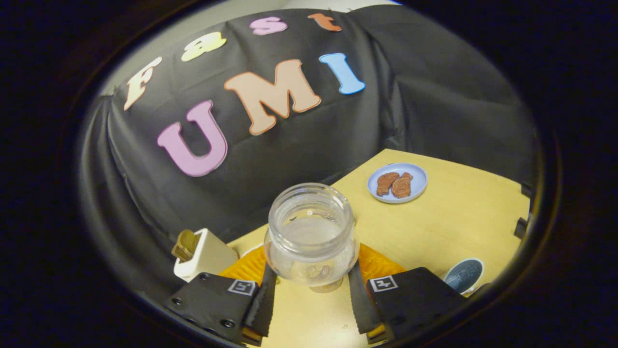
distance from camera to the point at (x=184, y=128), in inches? It's roughly 17.8 inches from the lens.
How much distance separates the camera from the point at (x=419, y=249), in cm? The point at (x=419, y=249) sits about 26.1 centimetres away.
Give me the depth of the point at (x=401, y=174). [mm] Estimated at 515 millimetres.
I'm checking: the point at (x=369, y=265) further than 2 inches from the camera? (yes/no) Yes
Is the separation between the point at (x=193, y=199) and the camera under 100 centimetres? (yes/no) Yes
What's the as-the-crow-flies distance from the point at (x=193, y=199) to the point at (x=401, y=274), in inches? My estimate is 29.3 inches.
